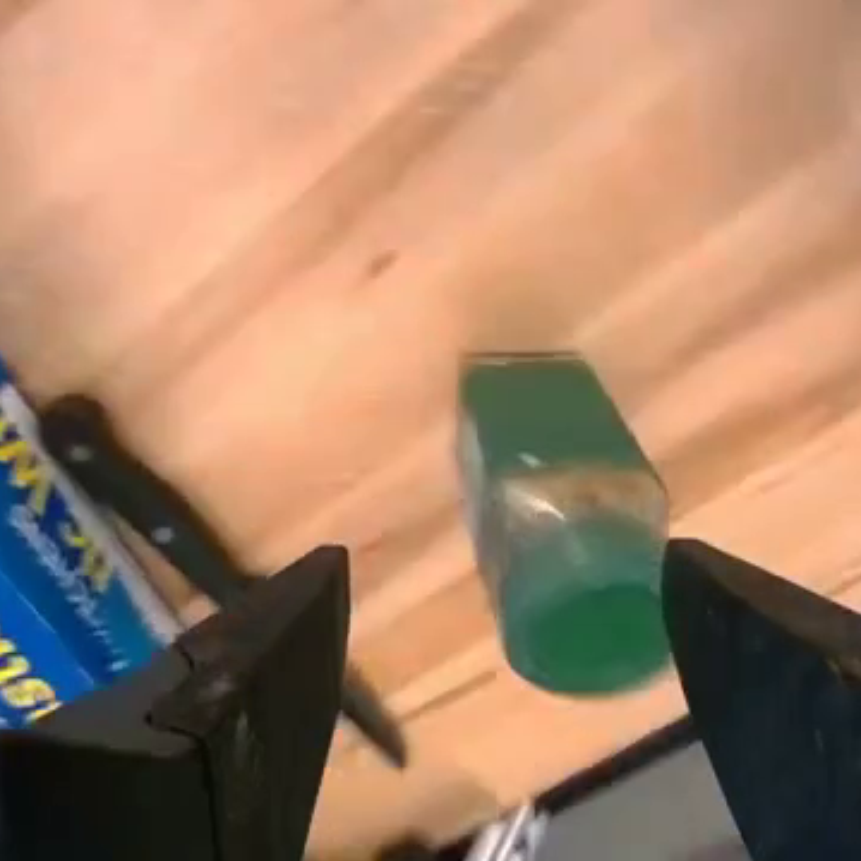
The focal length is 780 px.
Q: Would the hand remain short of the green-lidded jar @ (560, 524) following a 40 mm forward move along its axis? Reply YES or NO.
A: YES.
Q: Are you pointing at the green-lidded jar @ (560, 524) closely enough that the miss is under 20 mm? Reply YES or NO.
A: NO.
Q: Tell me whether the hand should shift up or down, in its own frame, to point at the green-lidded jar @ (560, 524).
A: Down.
